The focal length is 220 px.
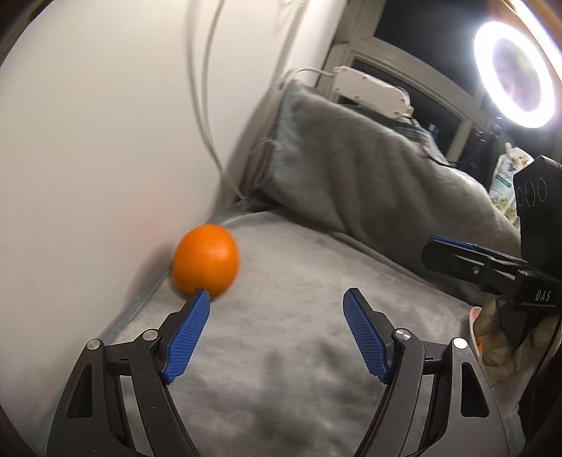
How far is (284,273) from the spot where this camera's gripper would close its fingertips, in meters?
0.123

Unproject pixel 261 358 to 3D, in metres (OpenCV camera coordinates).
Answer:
(-0.013, 0.106, 0.163)

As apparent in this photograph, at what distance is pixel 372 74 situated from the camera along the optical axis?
75.2 cm

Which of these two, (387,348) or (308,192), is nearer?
(387,348)

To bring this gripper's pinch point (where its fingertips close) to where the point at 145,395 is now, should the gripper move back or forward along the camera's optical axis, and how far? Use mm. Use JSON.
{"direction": "back", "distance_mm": 89}

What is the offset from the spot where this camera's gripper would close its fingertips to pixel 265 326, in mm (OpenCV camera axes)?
(-10, 52, 60)

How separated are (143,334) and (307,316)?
0.174 m

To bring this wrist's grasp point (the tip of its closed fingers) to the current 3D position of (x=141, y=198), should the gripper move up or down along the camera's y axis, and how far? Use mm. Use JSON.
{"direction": "up", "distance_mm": 62}

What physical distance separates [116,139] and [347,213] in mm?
315

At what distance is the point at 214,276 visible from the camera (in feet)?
0.586

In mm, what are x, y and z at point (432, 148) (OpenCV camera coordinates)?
(237, -129, 246)

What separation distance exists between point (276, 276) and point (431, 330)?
0.809ft

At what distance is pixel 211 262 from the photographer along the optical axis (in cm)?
17.7

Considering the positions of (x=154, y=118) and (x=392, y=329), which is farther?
(x=154, y=118)

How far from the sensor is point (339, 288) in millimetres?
258

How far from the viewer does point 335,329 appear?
20.9cm

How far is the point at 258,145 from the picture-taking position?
338mm

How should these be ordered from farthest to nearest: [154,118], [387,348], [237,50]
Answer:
[237,50] → [154,118] → [387,348]

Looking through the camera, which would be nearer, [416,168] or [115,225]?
[115,225]

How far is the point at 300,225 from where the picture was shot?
0.339 metres

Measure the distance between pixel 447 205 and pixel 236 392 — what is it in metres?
0.356

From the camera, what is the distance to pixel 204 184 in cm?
23.9

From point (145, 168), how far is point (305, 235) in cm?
24.1

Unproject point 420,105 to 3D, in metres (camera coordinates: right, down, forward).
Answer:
(0.715, -0.634, 0.756)

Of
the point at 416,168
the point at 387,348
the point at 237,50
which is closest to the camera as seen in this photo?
the point at 387,348

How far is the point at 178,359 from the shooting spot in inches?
2.68

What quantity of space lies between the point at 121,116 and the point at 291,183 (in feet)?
0.771
